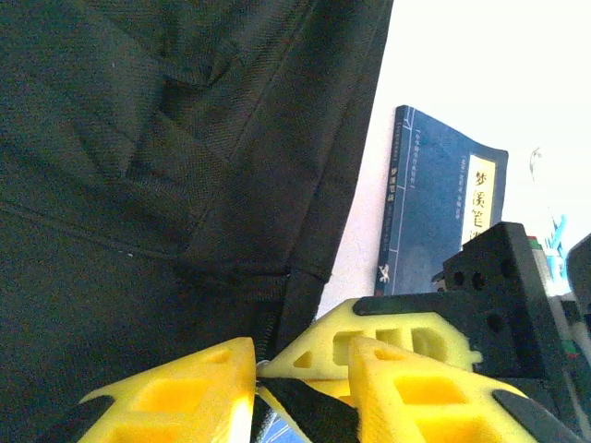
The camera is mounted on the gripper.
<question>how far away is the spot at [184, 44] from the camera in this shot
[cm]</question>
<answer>The spot at [184, 44] sits about 13.7 centimetres away.</answer>
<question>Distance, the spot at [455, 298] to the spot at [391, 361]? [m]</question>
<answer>Estimated: 0.053 metres.</answer>
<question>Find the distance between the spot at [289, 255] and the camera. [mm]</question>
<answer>Roughly 156 millimetres from the viewpoint.</answer>
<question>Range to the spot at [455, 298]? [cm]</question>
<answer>Around 11.8 centimetres.</answer>
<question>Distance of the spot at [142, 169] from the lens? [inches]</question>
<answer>Around 5.0 inches.</answer>
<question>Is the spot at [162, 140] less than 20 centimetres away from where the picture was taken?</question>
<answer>yes</answer>
